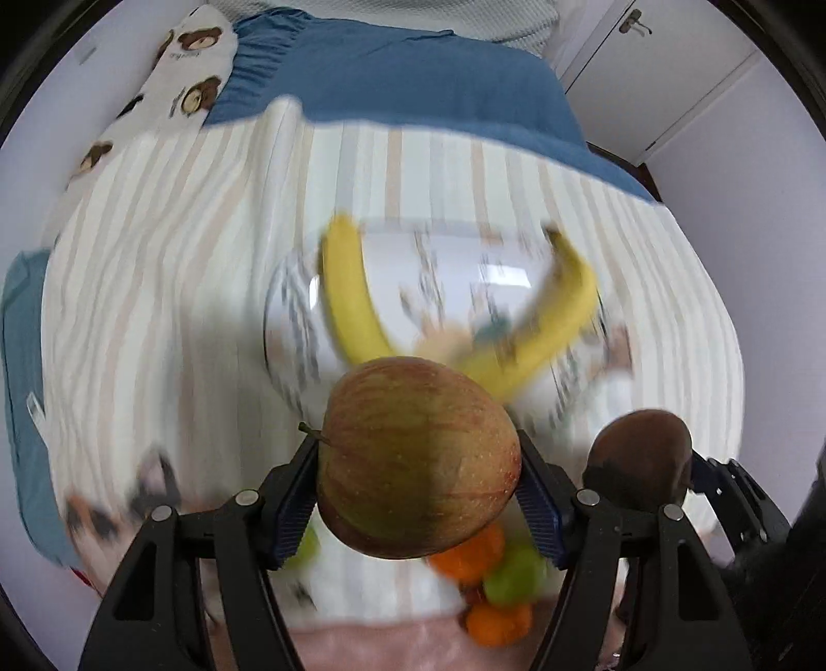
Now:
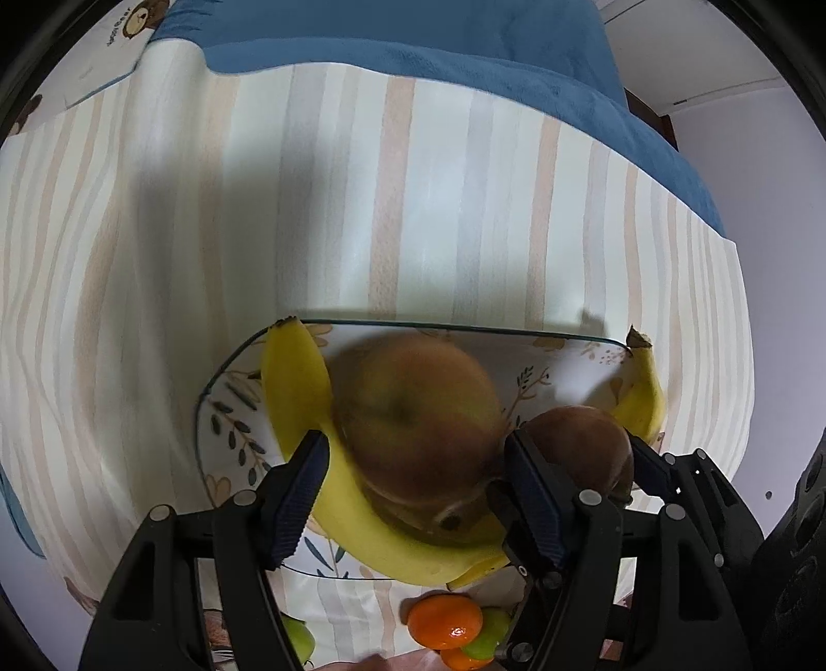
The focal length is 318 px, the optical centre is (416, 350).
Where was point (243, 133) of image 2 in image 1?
[319, 153]
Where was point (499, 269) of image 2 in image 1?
[457, 213]
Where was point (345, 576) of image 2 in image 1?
hidden
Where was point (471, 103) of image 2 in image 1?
[430, 137]
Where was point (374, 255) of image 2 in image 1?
[386, 207]
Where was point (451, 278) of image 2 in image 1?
[429, 217]
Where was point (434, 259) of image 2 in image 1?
[419, 209]
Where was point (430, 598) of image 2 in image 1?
hidden
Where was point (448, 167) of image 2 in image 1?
[421, 167]
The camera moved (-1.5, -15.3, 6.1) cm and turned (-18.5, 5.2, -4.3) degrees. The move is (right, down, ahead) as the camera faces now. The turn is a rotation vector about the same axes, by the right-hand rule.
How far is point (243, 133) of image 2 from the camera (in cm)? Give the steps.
Same point in image 1: (319, 153)
Lens distortion: too large to triangulate
Estimated depth ≈ 9.6 cm
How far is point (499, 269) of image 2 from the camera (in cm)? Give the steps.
Same point in image 1: (457, 213)
Lens distortion: too large to triangulate
Estimated depth ≈ 14.8 cm
